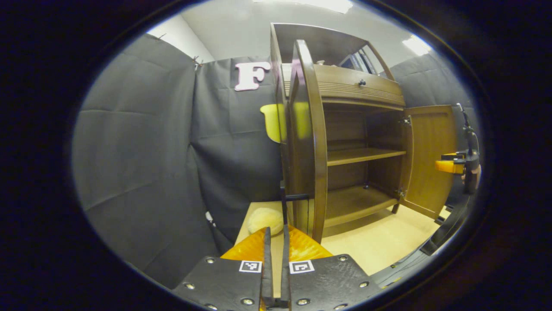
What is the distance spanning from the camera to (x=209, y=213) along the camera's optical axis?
1.005m

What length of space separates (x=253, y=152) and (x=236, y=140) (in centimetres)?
16.2

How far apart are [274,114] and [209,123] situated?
1.607 ft

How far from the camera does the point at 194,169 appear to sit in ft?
3.037

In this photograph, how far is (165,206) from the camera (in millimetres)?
574

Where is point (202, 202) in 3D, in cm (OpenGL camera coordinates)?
(-59.3, -41.8, -95.9)

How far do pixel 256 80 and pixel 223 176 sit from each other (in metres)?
0.887

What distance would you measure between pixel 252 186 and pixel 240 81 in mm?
945

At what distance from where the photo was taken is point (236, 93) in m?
0.910

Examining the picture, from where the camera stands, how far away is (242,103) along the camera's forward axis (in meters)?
0.927

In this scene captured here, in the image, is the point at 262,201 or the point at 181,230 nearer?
the point at 181,230

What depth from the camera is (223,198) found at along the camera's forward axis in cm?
100.4

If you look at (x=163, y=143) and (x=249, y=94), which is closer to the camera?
(x=163, y=143)

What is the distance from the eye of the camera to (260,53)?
92.7cm

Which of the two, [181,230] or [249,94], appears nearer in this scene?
[181,230]

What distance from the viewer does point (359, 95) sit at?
34.0 centimetres

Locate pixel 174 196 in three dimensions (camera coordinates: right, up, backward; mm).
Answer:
(-641, -278, -670)

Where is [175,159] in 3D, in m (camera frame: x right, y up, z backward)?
(-0.661, -0.012, -0.746)

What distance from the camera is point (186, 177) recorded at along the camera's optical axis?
0.828m

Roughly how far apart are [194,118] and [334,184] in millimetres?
1138

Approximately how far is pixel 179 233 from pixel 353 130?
1.374m
